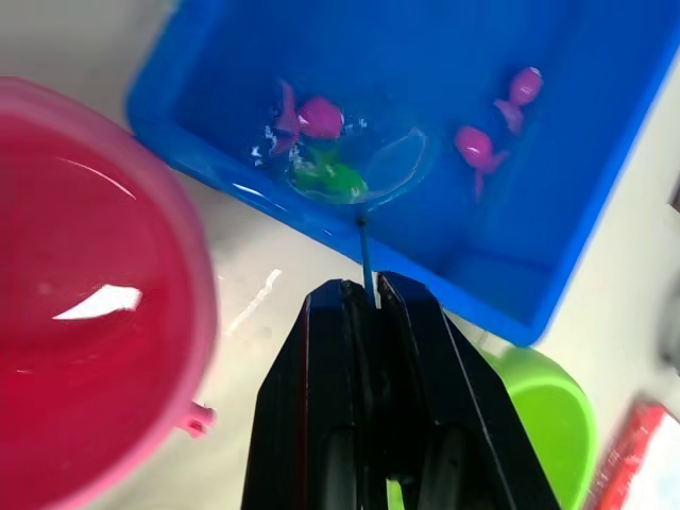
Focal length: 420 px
**Find a green fish and give the pixel.**
(330, 179)

**Where along the depth axis is the pink fish near (317, 115), counting from the camera in m? No need to be exact. Just the number.**
0.19

**Report the depth value at the surface at (404, 476). (in m) No need to be exact. Just the number.**
0.06

